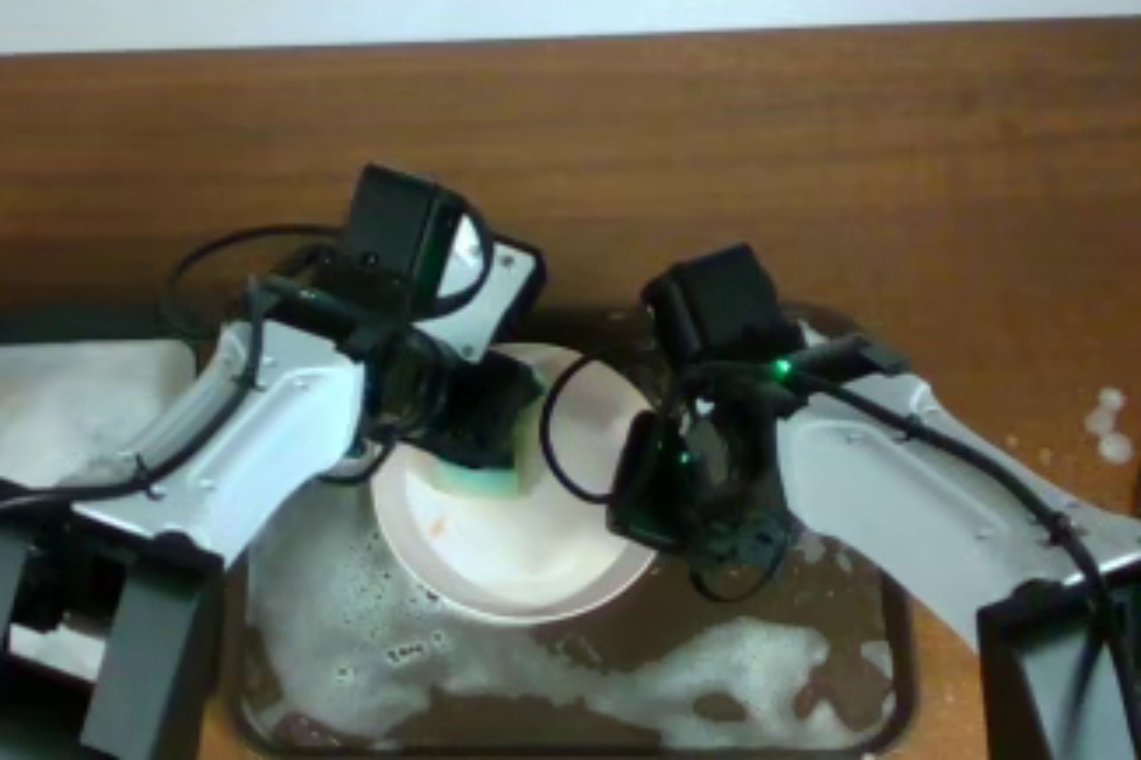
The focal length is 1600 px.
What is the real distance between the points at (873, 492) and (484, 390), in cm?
30.6
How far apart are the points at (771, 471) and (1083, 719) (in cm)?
22.2
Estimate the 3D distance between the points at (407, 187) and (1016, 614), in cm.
38.7
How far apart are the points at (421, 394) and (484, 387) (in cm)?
5.7
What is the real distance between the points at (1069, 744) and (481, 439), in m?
0.440
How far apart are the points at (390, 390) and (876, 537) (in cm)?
23.3
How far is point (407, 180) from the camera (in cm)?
77.4
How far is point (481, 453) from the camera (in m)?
0.879
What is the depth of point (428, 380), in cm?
83.8
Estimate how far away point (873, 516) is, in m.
0.626
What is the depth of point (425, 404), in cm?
84.5
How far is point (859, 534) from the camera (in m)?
0.646
